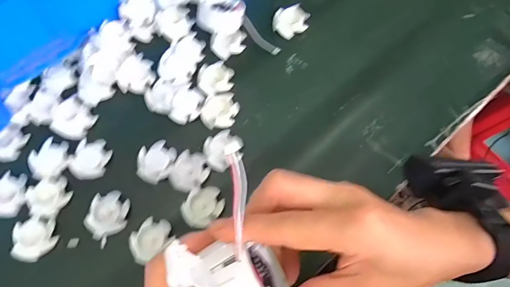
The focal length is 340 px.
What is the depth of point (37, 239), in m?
0.34
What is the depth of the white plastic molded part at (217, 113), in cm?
39.8
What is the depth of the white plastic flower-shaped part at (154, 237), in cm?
34.7
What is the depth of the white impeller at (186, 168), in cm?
37.1
